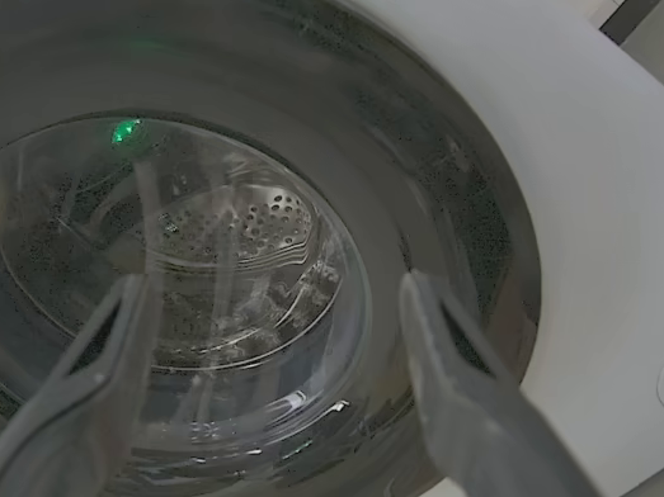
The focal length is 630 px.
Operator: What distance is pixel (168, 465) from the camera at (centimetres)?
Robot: Roughly 53 cm.
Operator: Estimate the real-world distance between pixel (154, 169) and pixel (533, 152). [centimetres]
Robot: Approximately 25 cm.
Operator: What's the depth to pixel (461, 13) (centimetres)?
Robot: It's roughly 34 cm from the lens.
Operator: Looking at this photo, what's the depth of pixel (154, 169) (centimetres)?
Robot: About 43 cm from the camera.
